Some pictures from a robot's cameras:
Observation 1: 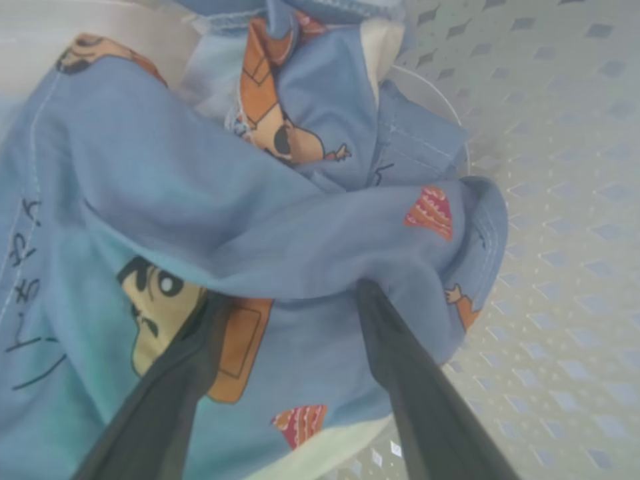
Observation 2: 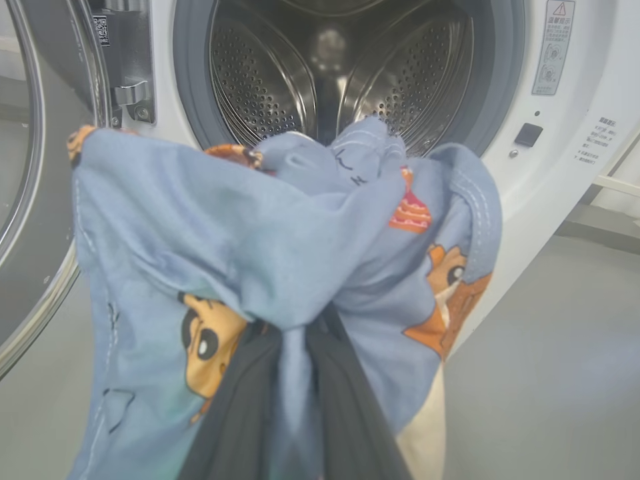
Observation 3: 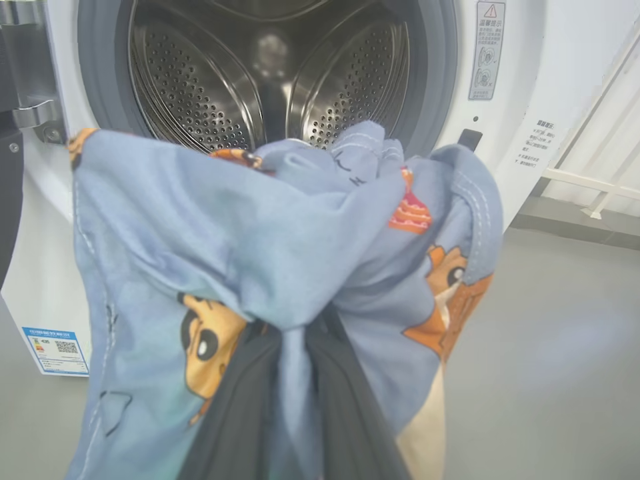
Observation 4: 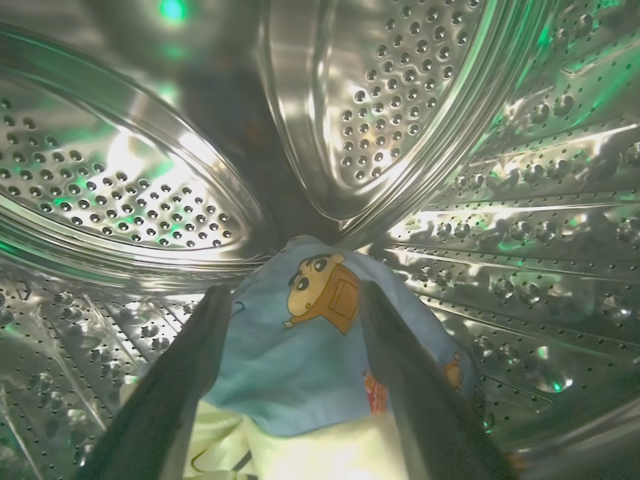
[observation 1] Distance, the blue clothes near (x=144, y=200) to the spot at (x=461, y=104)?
Looks like 11.8 cm.

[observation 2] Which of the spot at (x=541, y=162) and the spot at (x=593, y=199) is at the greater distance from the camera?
The spot at (x=593, y=199), it's more distant.

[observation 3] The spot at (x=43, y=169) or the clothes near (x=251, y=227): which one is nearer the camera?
That would be the clothes near (x=251, y=227).

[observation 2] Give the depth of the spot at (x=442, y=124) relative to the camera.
39.8 cm, roughly.

